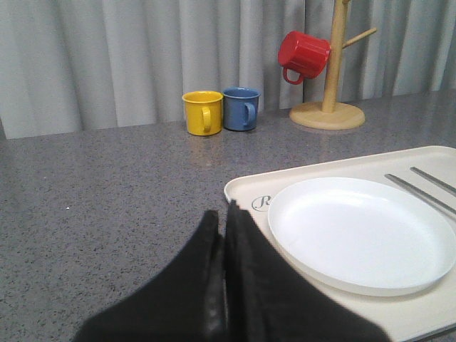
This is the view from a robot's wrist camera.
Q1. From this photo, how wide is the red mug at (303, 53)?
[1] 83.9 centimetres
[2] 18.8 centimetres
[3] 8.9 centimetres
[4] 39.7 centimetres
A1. 3

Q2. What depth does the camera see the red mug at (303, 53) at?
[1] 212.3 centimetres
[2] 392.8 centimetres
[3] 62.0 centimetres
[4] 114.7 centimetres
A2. 3

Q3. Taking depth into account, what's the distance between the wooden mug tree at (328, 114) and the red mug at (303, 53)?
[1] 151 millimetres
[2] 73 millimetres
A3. 1

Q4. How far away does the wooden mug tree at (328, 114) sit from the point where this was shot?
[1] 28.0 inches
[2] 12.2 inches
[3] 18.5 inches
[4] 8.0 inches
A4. 1

